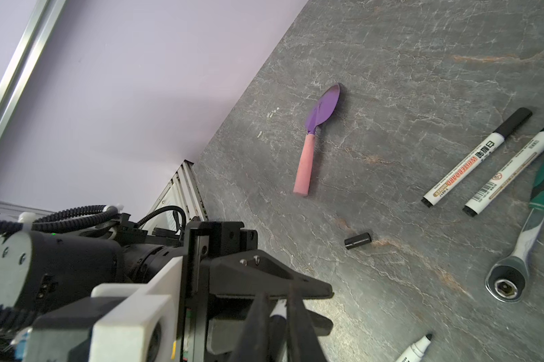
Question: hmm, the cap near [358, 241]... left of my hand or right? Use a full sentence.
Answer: Horizontally, the cap near [358, 241] is offset from the gripper to the right.

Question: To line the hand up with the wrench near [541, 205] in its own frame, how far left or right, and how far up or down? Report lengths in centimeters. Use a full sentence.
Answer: To line the gripper up with the wrench near [541, 205] in its own frame, it should move 24.7 centimeters right and 3.1 centimeters down.

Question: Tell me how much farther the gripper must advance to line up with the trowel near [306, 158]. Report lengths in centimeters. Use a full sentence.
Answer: Along the tool axis, the trowel near [306, 158] sits beyond the tool tip by 29.5 centimeters.

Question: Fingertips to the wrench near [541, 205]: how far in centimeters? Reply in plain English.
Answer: Straight-line range from the fingertips to the wrench near [541, 205]: 27.5 centimeters.

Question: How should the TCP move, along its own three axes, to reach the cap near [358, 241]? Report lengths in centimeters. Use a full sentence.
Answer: Measured from the fingertips in the gripper's frame, the cap near [358, 241] lies 11.0 centimeters right, 12.3 centimeters down and 17.4 centimeters forward.

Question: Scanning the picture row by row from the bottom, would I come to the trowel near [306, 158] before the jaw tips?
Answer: No.

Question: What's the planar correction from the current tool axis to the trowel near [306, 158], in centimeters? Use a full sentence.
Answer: To line the gripper up with the trowel near [306, 158] in its own frame, it should move 5.2 centimeters right and 6.2 centimeters down.

